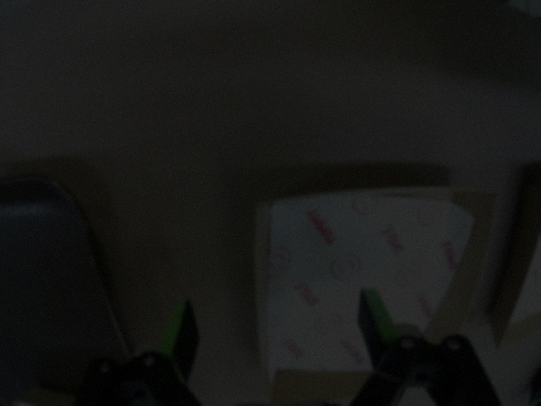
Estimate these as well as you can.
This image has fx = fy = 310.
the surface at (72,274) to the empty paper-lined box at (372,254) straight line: 7.3 inches.
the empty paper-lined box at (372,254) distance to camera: 6.8 inches.
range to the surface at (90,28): 4.8 inches.
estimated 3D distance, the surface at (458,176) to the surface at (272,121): 4.6 inches.
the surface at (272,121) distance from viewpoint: 5.8 inches.
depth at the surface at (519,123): 6.1 inches.
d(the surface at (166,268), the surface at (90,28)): 5.6 inches.
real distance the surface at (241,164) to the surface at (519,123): 7.4 inches.
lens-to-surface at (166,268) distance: 6.6 inches.
